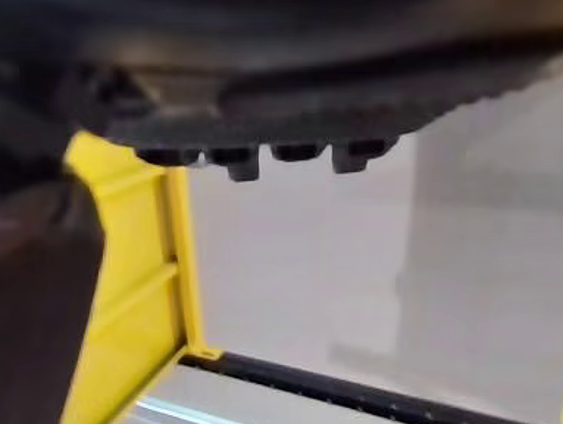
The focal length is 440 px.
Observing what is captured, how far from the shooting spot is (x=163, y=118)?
0.062m

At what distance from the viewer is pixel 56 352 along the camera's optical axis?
55 mm

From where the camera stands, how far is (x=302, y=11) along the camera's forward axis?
2.07 inches

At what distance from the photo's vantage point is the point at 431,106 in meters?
0.068

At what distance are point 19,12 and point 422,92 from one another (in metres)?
0.050

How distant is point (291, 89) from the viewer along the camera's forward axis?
0.195 ft

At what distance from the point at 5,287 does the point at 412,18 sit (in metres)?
0.058

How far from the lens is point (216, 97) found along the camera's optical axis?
0.058m

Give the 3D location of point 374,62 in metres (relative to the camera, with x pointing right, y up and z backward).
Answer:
(0.012, 0.019, -0.062)

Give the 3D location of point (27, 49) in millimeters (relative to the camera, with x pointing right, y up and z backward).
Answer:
(-28, 18, -47)

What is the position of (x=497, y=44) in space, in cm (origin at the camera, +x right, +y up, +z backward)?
(2.6, 2.0, -6.0)

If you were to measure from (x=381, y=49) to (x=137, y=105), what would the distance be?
0.105 feet

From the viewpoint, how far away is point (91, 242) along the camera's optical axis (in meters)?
0.058

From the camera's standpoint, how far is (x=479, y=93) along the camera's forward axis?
0.067 metres

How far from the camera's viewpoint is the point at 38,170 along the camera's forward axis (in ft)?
0.169

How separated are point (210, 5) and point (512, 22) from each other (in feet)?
0.116

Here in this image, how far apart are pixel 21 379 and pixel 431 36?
6.7cm
